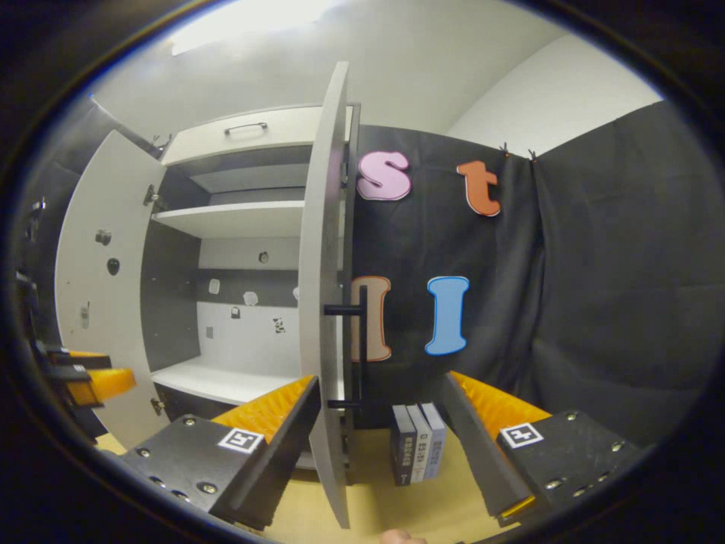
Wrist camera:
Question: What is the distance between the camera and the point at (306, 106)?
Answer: About 18.5 in.

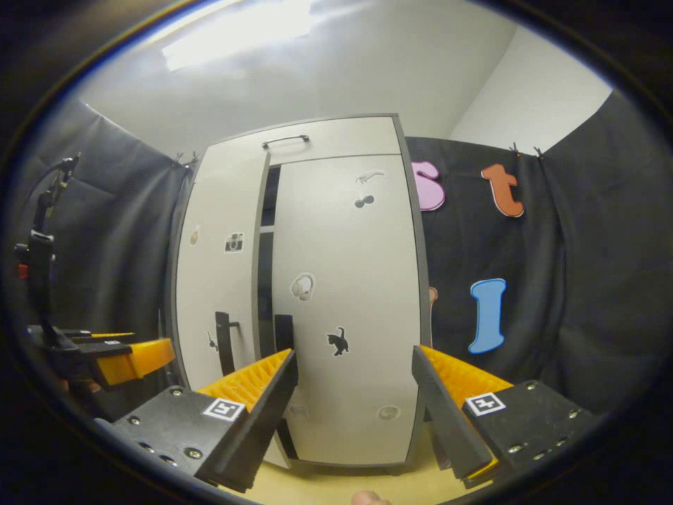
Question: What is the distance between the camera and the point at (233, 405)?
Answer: About 2.6 in.

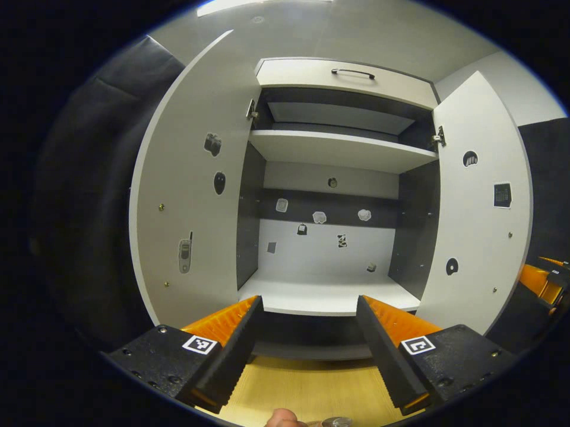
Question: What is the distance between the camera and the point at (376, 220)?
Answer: About 23.6 in.

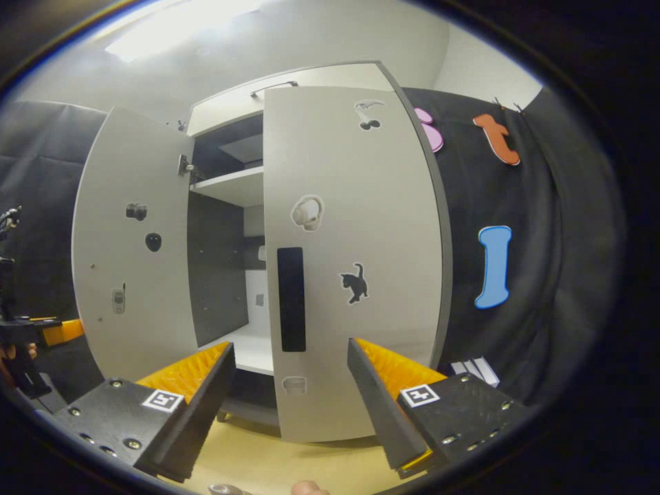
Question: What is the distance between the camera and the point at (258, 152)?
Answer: About 23.0 in.

